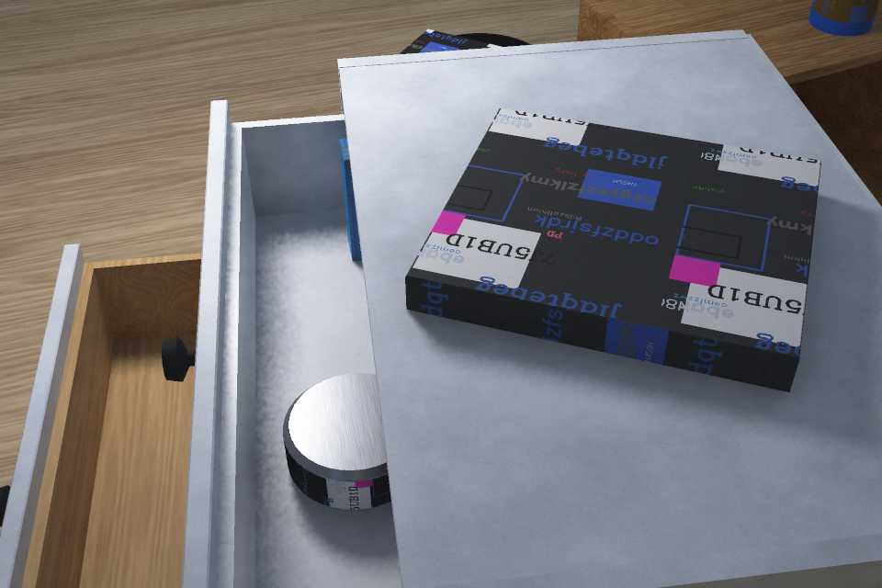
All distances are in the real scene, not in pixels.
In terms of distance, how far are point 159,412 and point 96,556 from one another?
137 mm

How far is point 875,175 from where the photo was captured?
4.223 feet

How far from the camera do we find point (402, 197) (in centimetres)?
65.4

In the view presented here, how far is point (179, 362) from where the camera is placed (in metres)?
0.630

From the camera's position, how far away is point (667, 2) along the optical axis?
1139mm

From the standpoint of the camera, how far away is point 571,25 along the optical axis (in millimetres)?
1625

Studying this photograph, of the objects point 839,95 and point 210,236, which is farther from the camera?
point 839,95

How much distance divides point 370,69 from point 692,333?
0.359 m

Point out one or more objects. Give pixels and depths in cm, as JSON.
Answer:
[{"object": "can", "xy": [338, 444], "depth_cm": 60.8}]

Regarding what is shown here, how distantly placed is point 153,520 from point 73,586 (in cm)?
7.5

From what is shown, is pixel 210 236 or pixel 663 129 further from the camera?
pixel 663 129

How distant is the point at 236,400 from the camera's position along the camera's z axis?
0.571 metres

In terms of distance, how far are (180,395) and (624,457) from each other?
46.3 cm

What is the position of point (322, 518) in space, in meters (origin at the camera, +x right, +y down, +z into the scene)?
(-0.069, 0.130, 0.611)

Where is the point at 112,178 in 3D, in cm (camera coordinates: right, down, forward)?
(-41.1, -14.4, 132.2)

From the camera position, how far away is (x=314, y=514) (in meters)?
0.614

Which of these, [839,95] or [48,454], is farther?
[839,95]

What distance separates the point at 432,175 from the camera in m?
0.671
